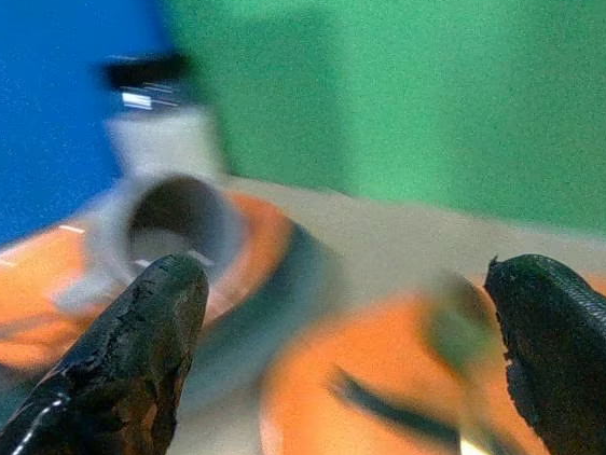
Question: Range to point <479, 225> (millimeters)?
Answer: The distance between the lens and point <479, 225> is 381 mm.

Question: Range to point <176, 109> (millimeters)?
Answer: The distance between the lens and point <176, 109> is 485 mm.

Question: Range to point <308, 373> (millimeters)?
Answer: The distance between the lens and point <308, 373> is 243 mm.

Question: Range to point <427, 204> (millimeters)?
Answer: The distance between the lens and point <427, 204> is 411 mm.

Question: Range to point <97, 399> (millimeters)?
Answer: The distance between the lens and point <97, 399> is 61 mm.

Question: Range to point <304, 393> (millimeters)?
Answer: The distance between the lens and point <304, 393> is 232 mm.

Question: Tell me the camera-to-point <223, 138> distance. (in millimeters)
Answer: Measured from the camera, point <223, 138> is 538 mm away.

